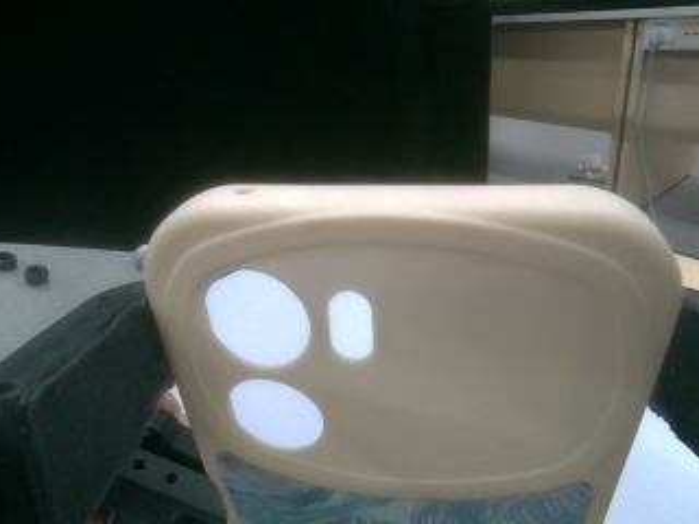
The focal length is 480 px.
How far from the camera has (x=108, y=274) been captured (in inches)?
4.62

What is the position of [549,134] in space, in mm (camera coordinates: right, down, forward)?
(1070, -684, 2513)

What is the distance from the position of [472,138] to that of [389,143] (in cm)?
27.8

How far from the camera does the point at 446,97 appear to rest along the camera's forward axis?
4.622 ft

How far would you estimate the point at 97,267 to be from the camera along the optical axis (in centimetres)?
11.6

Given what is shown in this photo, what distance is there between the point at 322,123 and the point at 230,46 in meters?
0.334

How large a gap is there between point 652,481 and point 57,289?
284mm

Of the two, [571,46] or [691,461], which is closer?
[691,461]

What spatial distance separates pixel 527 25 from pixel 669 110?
0.559 m

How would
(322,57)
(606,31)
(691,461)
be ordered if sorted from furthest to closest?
(606,31), (322,57), (691,461)

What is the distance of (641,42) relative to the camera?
4.520ft

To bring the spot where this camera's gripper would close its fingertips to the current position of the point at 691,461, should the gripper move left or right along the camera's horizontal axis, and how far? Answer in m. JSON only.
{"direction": "right", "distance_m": 0.173}

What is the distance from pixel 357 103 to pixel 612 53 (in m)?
0.827

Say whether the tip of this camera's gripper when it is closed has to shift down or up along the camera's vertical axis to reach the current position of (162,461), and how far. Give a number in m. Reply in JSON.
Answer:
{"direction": "down", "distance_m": 0.054}

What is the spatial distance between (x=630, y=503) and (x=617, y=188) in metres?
1.671

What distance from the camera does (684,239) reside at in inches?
61.22

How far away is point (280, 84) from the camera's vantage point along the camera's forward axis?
1.199 meters

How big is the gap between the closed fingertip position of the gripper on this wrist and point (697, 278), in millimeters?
413

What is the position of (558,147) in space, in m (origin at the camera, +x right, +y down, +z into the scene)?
(1.052, -0.578, 2.367)

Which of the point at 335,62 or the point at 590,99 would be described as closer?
the point at 335,62

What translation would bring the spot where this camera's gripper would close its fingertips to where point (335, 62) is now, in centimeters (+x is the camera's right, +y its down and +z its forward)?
(-4.9, -55.6, 119.1)

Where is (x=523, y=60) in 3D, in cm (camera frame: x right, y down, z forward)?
(63.7, -74.1, 172.3)

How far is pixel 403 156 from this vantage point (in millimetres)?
1626

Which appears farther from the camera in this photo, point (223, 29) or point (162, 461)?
point (223, 29)

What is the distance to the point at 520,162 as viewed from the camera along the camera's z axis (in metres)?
2.304

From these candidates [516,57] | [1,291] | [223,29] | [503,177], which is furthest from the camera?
[503,177]

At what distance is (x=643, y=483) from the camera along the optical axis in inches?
9.60
